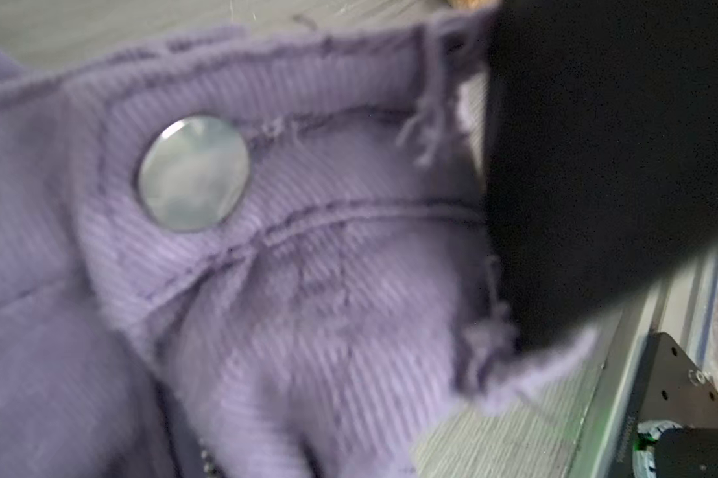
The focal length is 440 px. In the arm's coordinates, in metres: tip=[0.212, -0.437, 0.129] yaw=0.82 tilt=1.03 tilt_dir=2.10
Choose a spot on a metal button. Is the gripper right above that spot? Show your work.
Metal button: at (195, 165)
Going straight down, the gripper lands at: (304, 440)
Offset right in the picture ≈ -0.035 m
Offset up in the picture ≈ 0.042 m
Picture right, in the arm's axes = (cos(yaw), sin(yaw)) = (cos(0.82), sin(0.82)) = (0.682, 0.731)
Picture up, in the arm's axes = (-sin(yaw), cos(yaw)) = (-0.731, 0.682)
Move = offset right × picture right + offset up × picture up = -0.035 × (0.682, 0.731) + 0.042 × (-0.731, 0.682) = (-0.055, 0.003) m
New position = tip + move = (0.212, -0.437) + (-0.055, 0.003) = (0.157, -0.434) m
Length of the move = √((-0.055)² + 0.003²) = 0.055 m
Lined up (within 0.02 m)? 0.055 ≥ 0.02, so no
